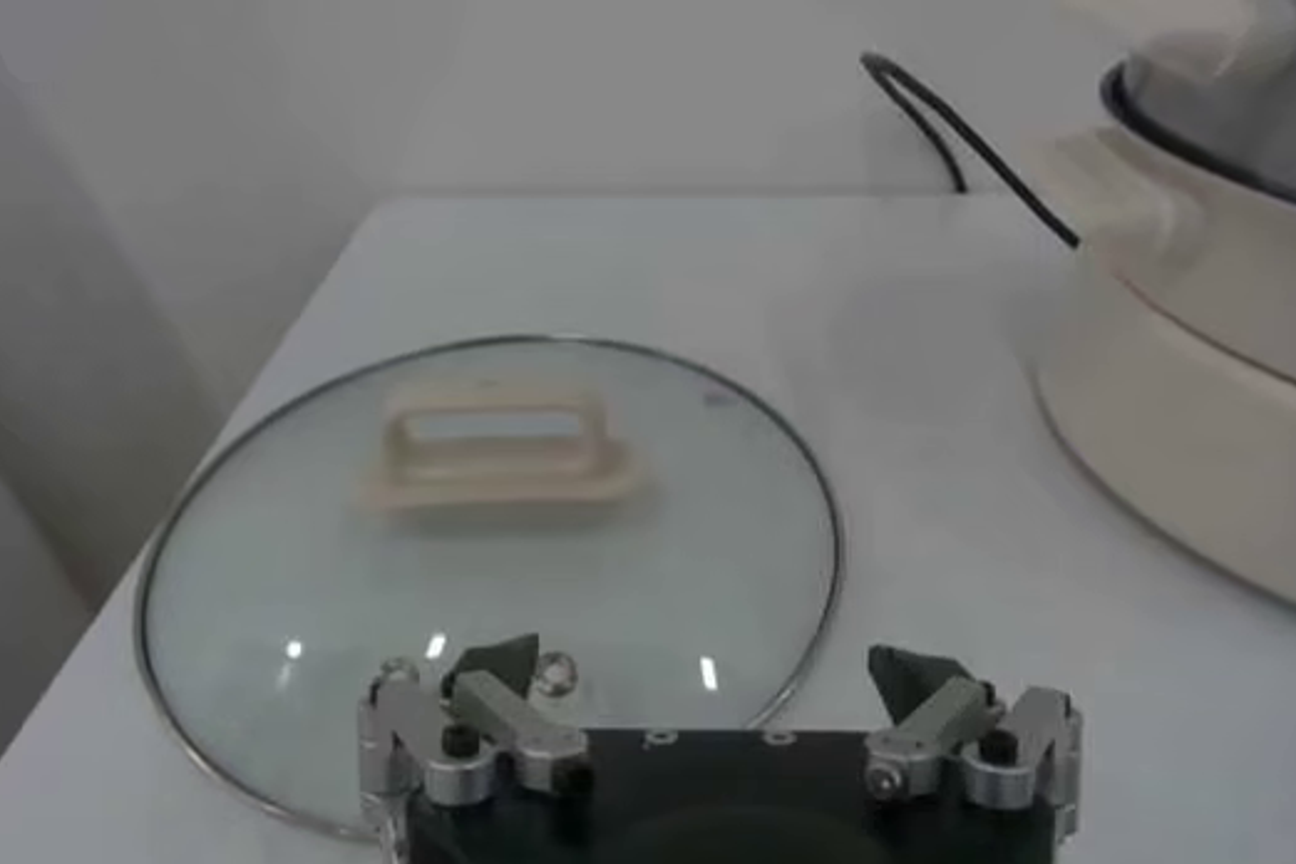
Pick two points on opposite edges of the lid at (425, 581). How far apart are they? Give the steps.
Real size ~ 27.8 cm
Edges: (139, 660), (819, 474)
Apparent size = sqrt((819 - 139)**2 + (660 - 474)**2) = 705 px
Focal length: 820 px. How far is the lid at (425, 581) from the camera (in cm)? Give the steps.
Distance from the camera = focal length * real size / apparent size = 820 * 27.8 / 705 = 32.3 cm
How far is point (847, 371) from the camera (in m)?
0.45
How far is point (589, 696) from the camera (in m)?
0.28
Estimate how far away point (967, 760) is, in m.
0.15
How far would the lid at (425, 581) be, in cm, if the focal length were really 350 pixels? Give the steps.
Distance from the camera = focal length * real size / apparent size = 350 * 27.8 / 705 = 13.8 cm
